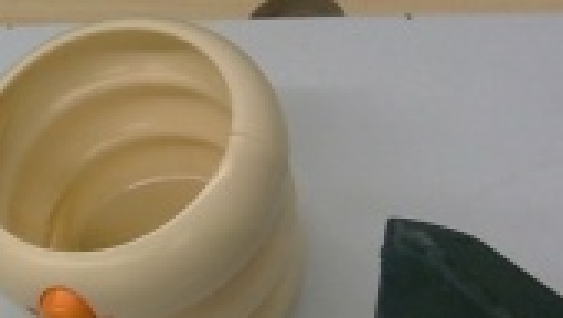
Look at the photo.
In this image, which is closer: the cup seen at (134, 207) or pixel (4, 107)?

Between the cup seen at (134, 207) and pixel (4, 107), the one more in the foreground is pixel (4, 107).

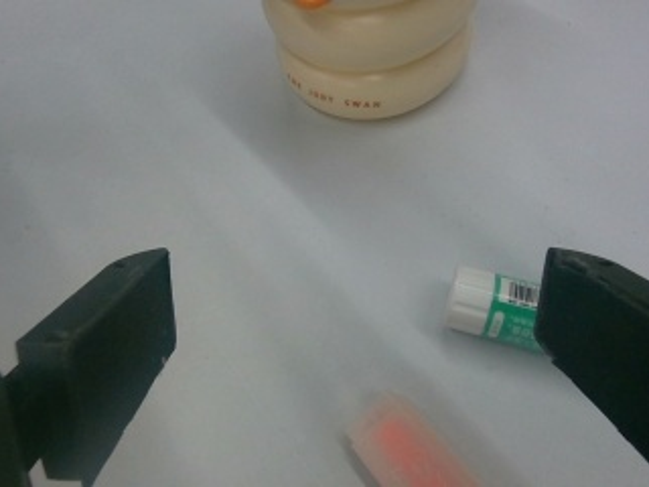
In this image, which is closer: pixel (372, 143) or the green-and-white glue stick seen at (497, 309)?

Between pixel (372, 143) and the green-and-white glue stick seen at (497, 309), the one more in the foreground is the green-and-white glue stick seen at (497, 309).

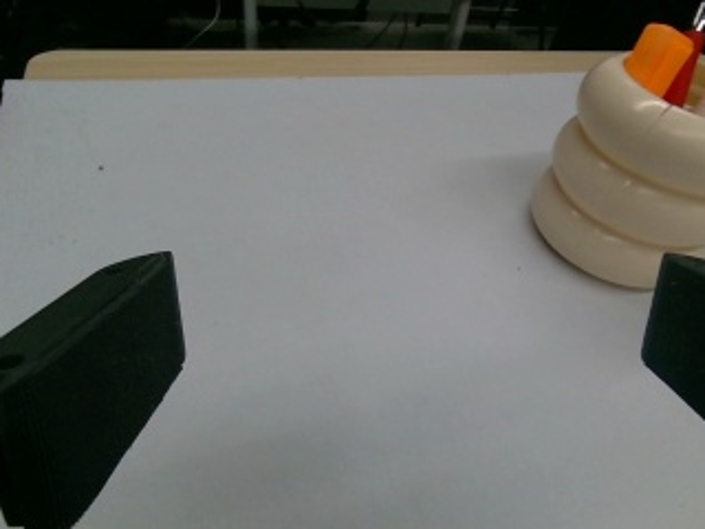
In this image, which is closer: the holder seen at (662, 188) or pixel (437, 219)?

Between the holder seen at (662, 188) and pixel (437, 219), the one more in the foreground is the holder seen at (662, 188).

